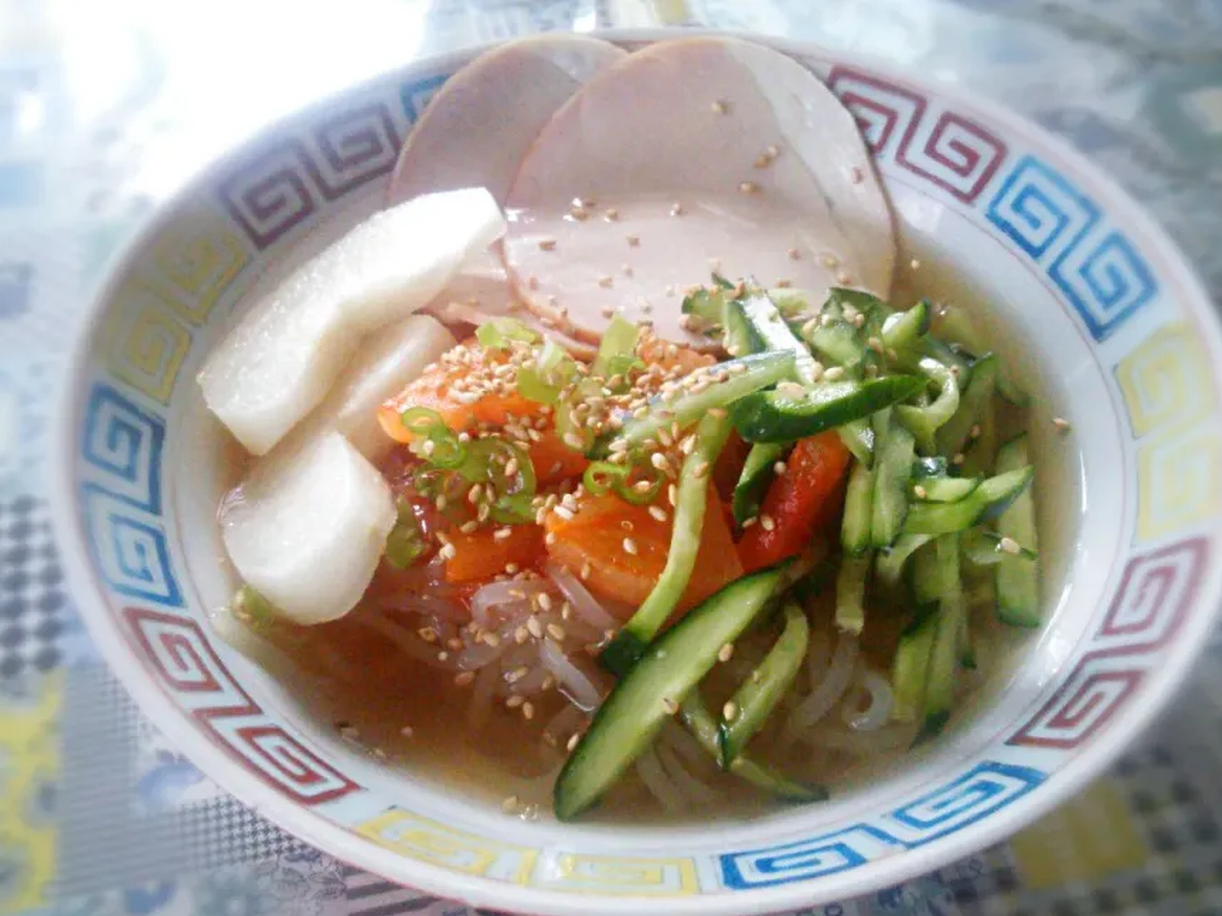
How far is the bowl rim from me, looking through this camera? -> I'd estimate 0.223 m.
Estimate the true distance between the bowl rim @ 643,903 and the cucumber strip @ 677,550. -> Roughly 0.066 m.
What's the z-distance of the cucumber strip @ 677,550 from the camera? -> It's about 0.261 m away.
